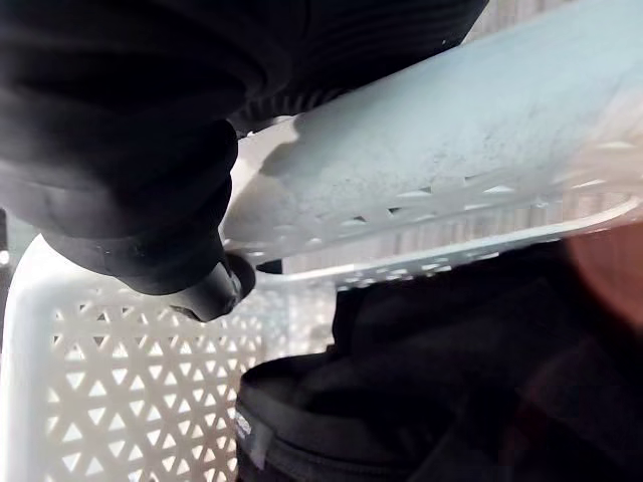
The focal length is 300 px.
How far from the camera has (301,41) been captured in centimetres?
5.8

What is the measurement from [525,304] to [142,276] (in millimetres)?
182

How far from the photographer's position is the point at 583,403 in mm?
125

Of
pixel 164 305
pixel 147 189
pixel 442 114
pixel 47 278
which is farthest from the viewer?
pixel 164 305

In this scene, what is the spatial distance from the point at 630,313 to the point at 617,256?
2.7 centimetres

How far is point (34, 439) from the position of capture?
0.106m

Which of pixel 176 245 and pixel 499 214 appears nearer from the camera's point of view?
pixel 176 245

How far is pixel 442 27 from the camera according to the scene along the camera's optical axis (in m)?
0.069

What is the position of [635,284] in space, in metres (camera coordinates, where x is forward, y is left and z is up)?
(0.130, -0.142, -0.015)

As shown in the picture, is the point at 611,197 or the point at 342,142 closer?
the point at 342,142

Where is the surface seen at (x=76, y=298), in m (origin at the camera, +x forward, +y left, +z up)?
(0.117, 0.091, -0.018)

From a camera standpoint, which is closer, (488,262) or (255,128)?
(255,128)

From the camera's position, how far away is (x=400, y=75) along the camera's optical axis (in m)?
0.073

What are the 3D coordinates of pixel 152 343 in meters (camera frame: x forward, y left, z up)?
(0.156, 0.083, -0.048)

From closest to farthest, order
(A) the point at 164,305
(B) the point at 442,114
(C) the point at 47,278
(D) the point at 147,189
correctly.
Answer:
(D) the point at 147,189 < (B) the point at 442,114 < (C) the point at 47,278 < (A) the point at 164,305

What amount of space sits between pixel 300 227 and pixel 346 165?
29 millimetres

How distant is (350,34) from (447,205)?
0.058m

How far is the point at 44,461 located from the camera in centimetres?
10.9

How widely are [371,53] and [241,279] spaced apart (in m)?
0.087

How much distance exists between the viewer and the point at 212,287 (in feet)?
0.293

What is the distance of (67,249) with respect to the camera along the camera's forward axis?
0.065 m

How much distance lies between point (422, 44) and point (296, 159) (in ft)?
0.133

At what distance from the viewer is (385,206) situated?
9.4 cm
